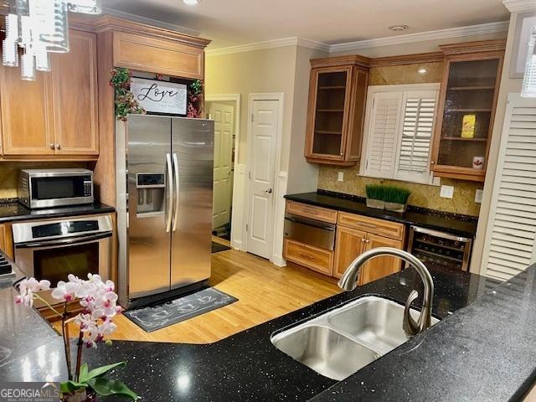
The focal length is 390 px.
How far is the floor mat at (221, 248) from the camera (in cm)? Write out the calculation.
Edges: (211, 249), (231, 248)
Real size ≈ 27.6 cm
Size in the image = √((231 − 211)² + (249 − 248)²) = 20 px
Distance = focal length × real size ÷ size in the image = 390 × 27.6 ÷ 20 = 538.2 cm
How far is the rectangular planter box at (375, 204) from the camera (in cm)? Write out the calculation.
Edges: (366, 202), (384, 205)
Real size ≈ 19.9 cm
Size in the image = √((384 − 366)² + (205 − 202)²) = 18 px
Distance = focal length × real size ÷ size in the image = 390 × 19.9 ÷ 18 = 431.2 cm
